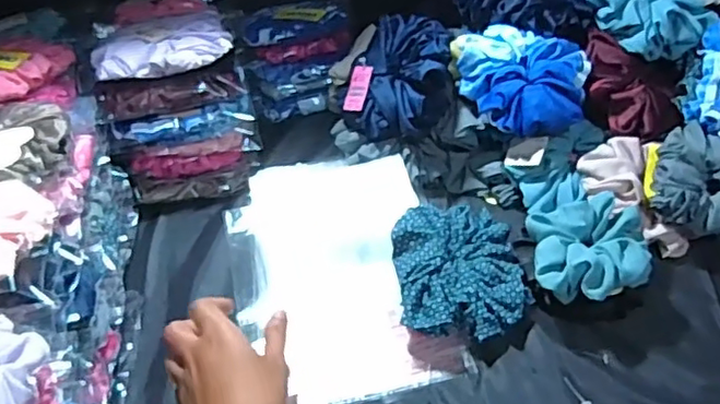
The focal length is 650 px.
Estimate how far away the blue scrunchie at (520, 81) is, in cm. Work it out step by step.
Opposite edges: (452, 64), (590, 64)
Actual size ~ 12.8 cm
Apparent size = 590 - 452 = 138 px
Depth = focal length * actual size / apparent size = 650 * 12.8 / 138 = 60.3 cm
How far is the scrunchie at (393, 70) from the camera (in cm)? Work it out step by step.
Opposite edges: (394, 15), (394, 139)
Actual size ~ 12.3 cm
Apparent size = 139 - 15 = 124 px
Depth = focal length * actual size / apparent size = 650 * 12.3 / 124 = 64.5 cm
